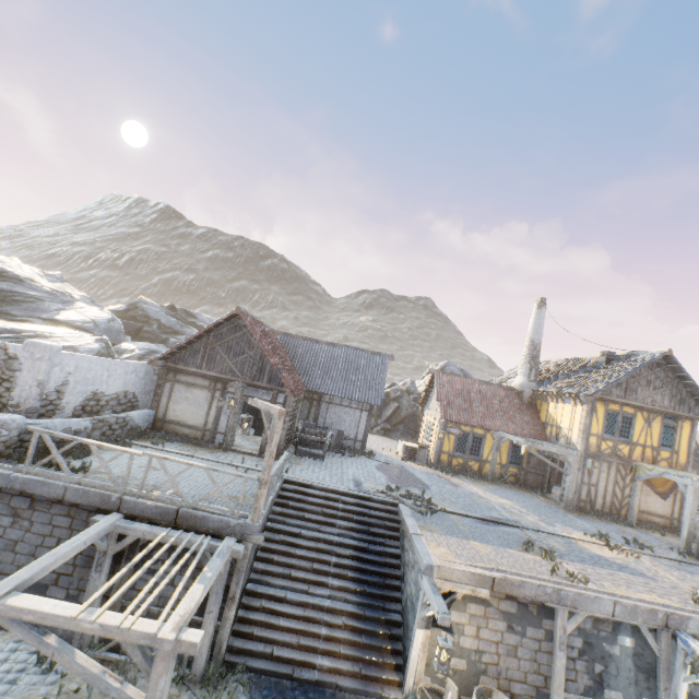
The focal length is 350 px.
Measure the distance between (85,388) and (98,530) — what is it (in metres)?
6.26

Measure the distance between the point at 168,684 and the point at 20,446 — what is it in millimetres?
8049

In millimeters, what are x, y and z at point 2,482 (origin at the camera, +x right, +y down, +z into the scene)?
(-8728, 3340, 8797)

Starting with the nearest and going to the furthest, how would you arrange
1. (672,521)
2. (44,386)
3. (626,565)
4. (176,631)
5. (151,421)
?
(176,631)
(44,386)
(626,565)
(151,421)
(672,521)

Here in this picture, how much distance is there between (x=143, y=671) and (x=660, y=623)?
11.9 metres

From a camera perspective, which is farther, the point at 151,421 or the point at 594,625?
the point at 151,421

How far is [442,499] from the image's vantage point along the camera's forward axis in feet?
48.2

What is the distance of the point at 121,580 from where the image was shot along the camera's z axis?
8547 millimetres

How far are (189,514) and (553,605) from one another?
9645 mm

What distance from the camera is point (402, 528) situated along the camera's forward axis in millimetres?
11930

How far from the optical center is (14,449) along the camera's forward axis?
9.61 metres

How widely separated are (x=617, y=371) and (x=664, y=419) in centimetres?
352

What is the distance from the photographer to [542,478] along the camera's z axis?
20.1 metres

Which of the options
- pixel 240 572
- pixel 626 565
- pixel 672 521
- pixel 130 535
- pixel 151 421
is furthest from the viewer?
pixel 672 521

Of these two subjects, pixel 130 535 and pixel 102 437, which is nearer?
pixel 130 535

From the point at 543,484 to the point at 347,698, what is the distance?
16142 mm

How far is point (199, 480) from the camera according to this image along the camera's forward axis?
1108 centimetres

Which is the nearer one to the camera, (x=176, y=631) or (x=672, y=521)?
(x=176, y=631)

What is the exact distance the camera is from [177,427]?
14984mm

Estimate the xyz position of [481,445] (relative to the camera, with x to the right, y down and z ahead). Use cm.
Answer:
(787, 571, 2089)

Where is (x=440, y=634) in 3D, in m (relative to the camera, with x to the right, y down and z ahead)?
(2.30, 7.18, 8.82)

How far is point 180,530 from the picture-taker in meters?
8.30

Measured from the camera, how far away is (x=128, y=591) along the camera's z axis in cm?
860
